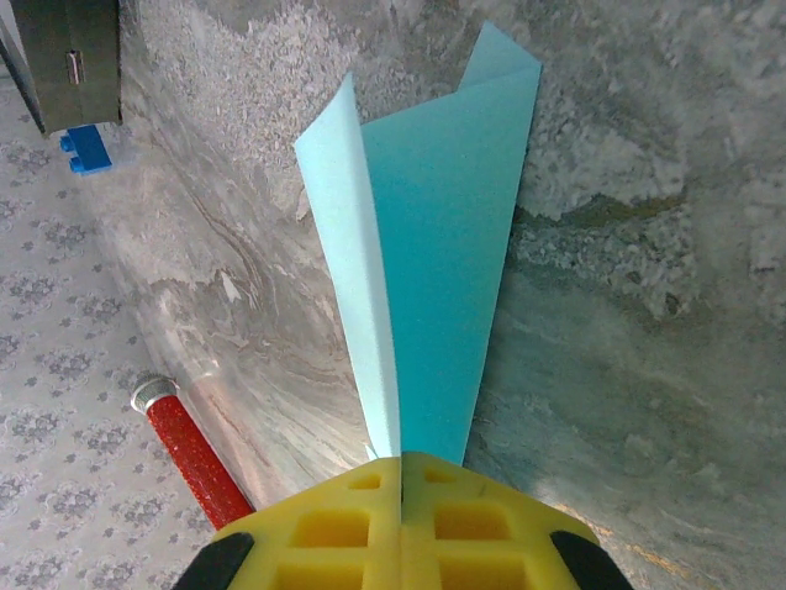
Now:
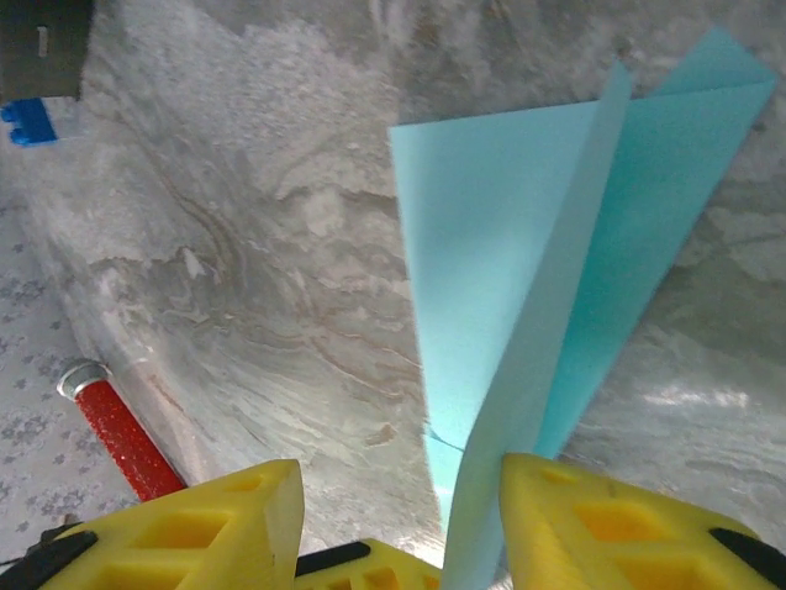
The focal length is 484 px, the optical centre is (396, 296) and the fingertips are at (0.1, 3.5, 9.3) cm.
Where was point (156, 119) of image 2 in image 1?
[181, 138]
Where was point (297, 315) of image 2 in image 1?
[330, 347]
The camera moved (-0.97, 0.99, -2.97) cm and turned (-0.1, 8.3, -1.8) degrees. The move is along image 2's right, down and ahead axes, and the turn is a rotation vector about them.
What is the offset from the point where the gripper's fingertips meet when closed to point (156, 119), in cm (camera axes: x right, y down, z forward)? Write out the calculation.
Match in image 1: (181, 138)
Lens distortion: small
With the camera's turn undone = (181, 138) rotated by (0.1, -8.3, 1.8) degrees = (96, 116)
Parallax in x = 96 - 156 = -60 px
Pixels from centre = 96 - 396 = -300 px
Depth = (focal length * move right - pixels from centre * move ahead) / parallax = (484 * (-0.97) - (-300) * (-2.97)) / (-60) = (-469.48 - 891) / (-60) = -1360.48 / (-60) = 22.7 cm
Right of the camera ≈ -11.4 cm
Down from the camera ≈ -8.4 cm
From the fingertips = (right, down, depth) - fingertips = (-11.4, -8.4, 22.7) - (0.1, 3.5, 9.3) = (-11.5, -11.9, 13.4) cm
Is that point where the fingertips would close? no
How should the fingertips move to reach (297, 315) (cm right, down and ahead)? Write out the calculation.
Match in image 1: (330, 347)
Lens distortion: small
With the camera's turn undone = (330, 347) rotated by (0.1, -8.3, 1.8) degrees = (255, 344)
Parallax in x = 255 - 297 = -42 px
Pixels from centre = 255 - 396 = -141 px
Depth = (focal length * move right - pixels from centre * move ahead) / parallax = (484 * (-0.97) - (-141) * (-2.97)) / (-42) = (-469.48 - 418.77) / (-42) = -888.25 / (-42) = 21.1 cm
Right of the camera = (x - centre x) * depth / focal length = (297 - 396) * 21.1 / 484 = -4.3 cm
Down from the camera = (y - centre y) * depth / focal length = (315 - 296) * 21.1 / 484 = 0.8 cm
From the fingertips = (right, down, depth) - fingertips = (-4.3, 0.8, 21.1) - (0.1, 3.5, 9.3) = (-4.4, -2.7, 11.8) cm
Is that point where the fingertips would close? no
